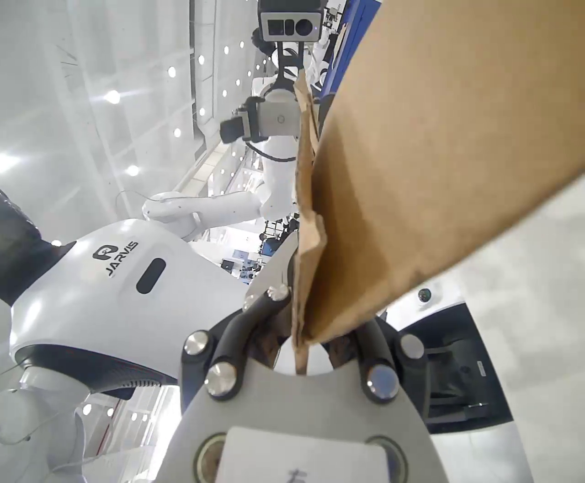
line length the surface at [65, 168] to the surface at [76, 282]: 3908 millimetres
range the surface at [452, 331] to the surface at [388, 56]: 837 millimetres
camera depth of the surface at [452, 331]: 662 millimetres
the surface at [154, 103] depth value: 3834 millimetres
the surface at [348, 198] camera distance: 71 millimetres
